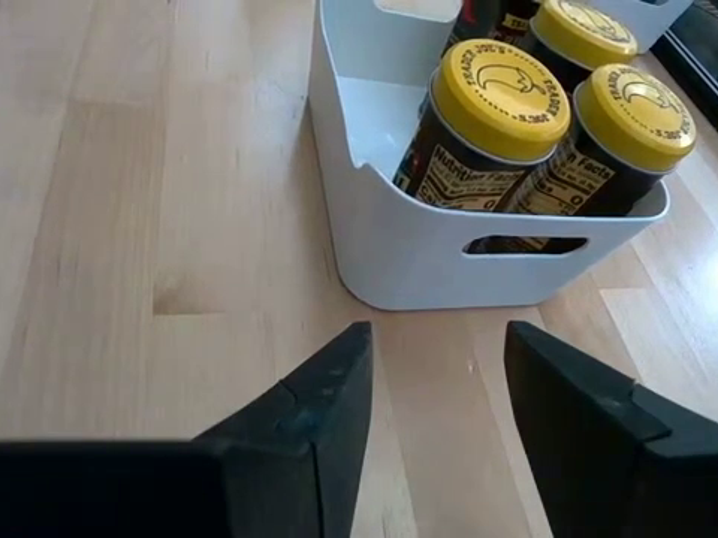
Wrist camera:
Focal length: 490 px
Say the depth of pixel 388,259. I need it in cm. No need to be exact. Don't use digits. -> Nineteen centimetres.
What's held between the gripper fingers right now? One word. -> Nothing
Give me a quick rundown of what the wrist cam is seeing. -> The open gripper jaws are over a light wood surface. Ahead of them is a white plastic bin with dark spice-style jars that have yellow lids. Part of another white container and a dark object show at the upper right.
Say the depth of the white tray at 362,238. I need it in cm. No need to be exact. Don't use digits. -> Twenty centimetres.
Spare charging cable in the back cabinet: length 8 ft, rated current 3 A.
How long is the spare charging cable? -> 8 ft
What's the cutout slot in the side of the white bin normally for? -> Gripping it by hand to carry it
